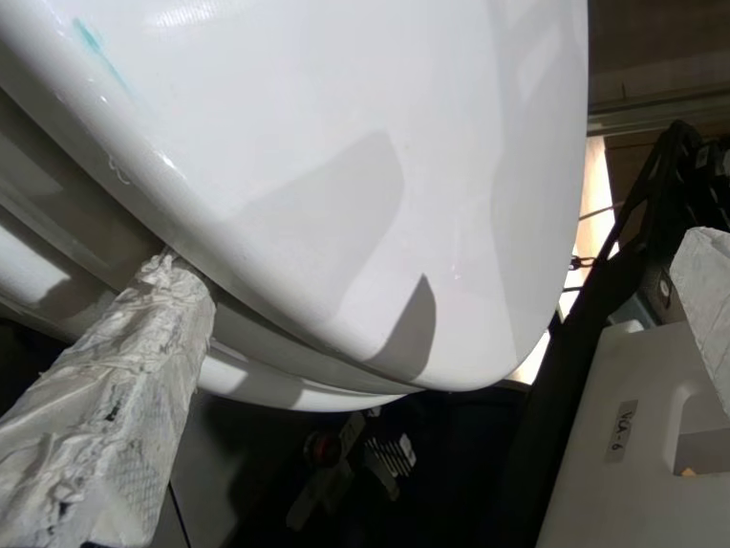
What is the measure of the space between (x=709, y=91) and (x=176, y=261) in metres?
1.233

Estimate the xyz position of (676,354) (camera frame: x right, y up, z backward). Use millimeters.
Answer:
(172, -44, -336)

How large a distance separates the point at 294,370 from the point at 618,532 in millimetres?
182

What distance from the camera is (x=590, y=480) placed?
29.8cm

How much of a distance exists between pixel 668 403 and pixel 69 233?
0.973 ft

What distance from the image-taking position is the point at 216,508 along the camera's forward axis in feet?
1.244

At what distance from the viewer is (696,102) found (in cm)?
111.9

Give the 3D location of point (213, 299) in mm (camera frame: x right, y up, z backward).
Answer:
(-30, -5, -123)

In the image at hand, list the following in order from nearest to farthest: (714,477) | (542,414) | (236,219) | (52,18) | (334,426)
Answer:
(52,18) → (236,219) → (714,477) → (542,414) → (334,426)

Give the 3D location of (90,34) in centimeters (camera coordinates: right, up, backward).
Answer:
(-4.1, 3.6, -9.4)

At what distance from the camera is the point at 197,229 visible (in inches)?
4.19

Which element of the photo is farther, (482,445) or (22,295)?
(482,445)

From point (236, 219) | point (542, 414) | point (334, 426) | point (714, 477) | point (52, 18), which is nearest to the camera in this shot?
point (52, 18)

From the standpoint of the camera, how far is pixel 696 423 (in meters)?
0.294

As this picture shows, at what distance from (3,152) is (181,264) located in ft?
0.110

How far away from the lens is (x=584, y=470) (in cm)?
30.6

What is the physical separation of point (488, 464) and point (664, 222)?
0.777 ft

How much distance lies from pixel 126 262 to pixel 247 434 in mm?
314

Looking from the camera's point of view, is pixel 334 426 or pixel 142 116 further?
pixel 334 426

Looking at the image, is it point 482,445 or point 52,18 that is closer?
point 52,18

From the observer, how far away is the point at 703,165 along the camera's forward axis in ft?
1.767

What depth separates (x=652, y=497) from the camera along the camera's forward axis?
26.9 centimetres

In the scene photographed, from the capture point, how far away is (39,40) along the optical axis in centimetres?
9.0
